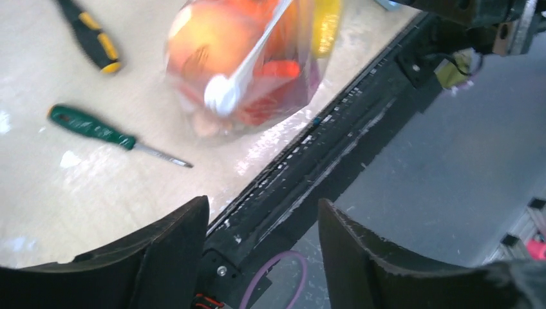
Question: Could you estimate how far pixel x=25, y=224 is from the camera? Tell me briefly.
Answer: Roughly 313 millimeters.

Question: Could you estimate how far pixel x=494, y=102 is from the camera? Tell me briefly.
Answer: Roughly 548 millimeters.

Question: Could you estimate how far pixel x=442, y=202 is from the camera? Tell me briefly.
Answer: Roughly 536 millimeters.

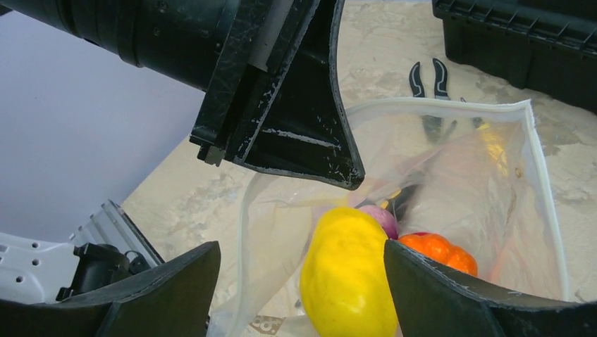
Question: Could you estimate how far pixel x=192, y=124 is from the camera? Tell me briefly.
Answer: Roughly 703 millimeters.

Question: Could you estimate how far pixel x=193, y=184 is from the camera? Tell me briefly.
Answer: Roughly 574 millimeters.

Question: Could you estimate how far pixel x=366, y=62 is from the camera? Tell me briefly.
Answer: Roughly 585 millimeters.

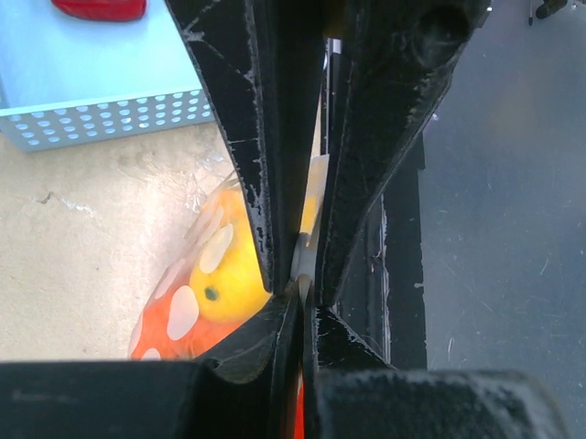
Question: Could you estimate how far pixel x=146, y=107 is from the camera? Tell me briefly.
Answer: Roughly 350 millimeters.

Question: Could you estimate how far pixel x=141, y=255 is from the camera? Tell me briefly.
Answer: Roughly 371 millimeters.

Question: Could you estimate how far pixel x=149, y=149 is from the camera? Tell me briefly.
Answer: Roughly 400 millimeters.

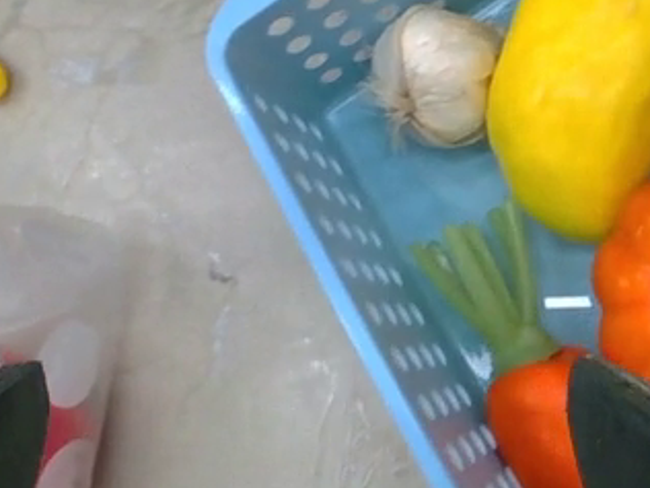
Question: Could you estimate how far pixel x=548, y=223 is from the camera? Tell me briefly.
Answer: Roughly 286 millimeters.

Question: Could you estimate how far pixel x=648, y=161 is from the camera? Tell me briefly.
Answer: Roughly 274 millimeters.

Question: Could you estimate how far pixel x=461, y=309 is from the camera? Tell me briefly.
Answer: Roughly 287 millimeters.

